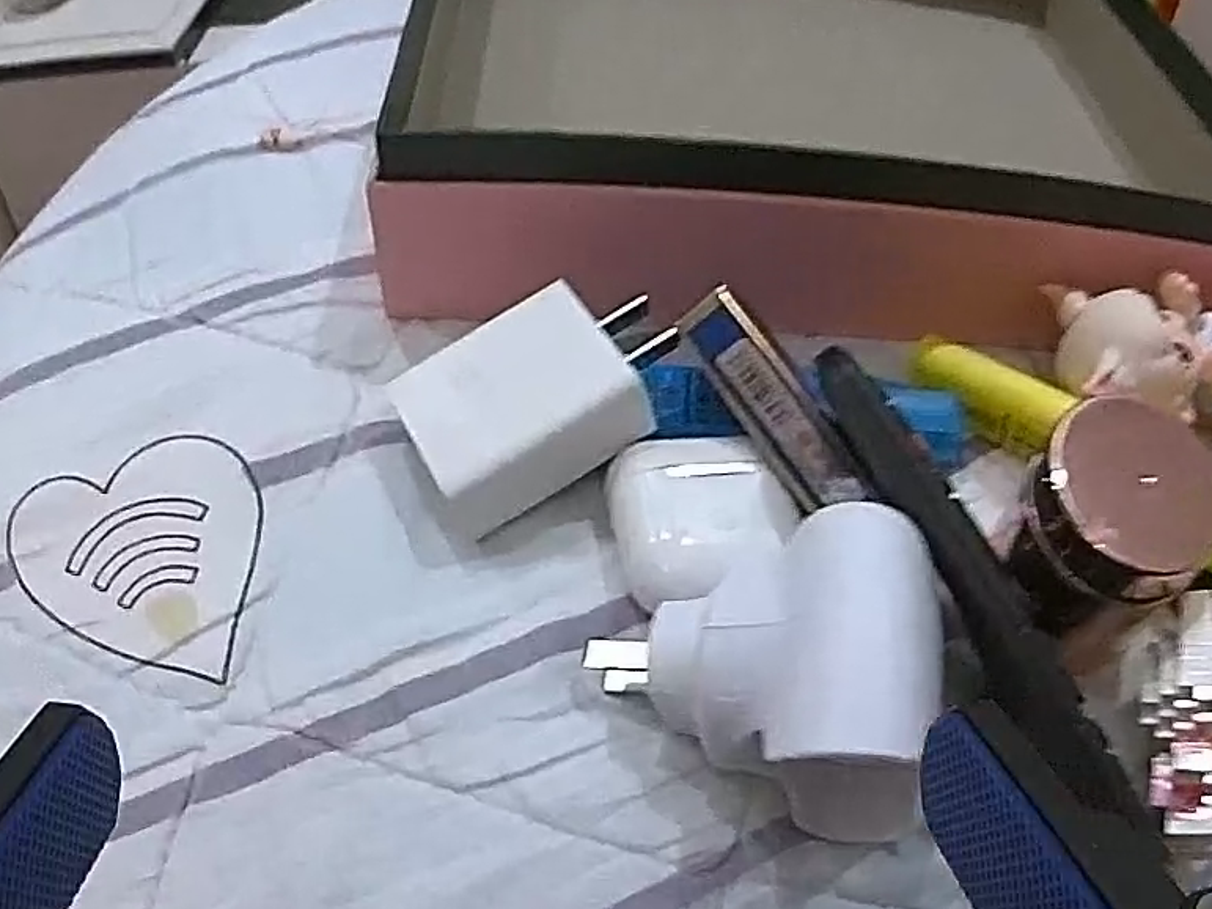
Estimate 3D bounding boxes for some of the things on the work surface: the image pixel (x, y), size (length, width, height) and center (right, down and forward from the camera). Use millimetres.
- white plug adapter: [532, 400], [48, 39, 26], [-20, -8, 218] mm

